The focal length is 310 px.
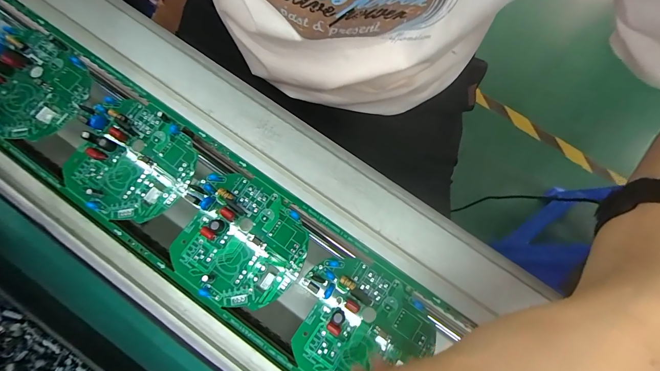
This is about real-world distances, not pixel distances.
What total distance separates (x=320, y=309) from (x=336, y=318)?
0.017 m

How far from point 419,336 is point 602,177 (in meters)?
1.031

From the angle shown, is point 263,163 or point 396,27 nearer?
point 263,163

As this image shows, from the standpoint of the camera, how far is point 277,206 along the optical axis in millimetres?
227

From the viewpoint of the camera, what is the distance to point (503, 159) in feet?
3.449

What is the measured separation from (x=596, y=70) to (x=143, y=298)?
1.258 meters

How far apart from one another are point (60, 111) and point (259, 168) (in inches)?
6.27

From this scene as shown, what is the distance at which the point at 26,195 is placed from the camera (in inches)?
8.39

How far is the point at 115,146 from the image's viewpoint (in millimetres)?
231

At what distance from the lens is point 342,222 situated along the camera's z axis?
0.217 m

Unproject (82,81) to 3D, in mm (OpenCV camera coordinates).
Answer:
(-194, -81, 244)

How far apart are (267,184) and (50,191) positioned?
0.496ft

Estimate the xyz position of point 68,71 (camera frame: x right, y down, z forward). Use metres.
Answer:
(-0.205, -0.090, 0.245)

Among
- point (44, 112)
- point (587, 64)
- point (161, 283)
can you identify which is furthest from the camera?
point (587, 64)

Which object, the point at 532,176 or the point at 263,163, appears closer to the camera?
the point at 263,163

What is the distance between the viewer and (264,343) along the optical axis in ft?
0.683

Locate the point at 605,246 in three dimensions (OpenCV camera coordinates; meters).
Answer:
(0.147, 0.033, 0.167)

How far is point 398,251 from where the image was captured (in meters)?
0.211

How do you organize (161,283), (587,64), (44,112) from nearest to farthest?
(161,283)
(44,112)
(587,64)

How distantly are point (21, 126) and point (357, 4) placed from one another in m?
0.264

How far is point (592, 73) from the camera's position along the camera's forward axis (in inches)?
37.36

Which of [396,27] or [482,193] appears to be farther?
[482,193]

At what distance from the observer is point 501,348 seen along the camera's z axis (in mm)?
126
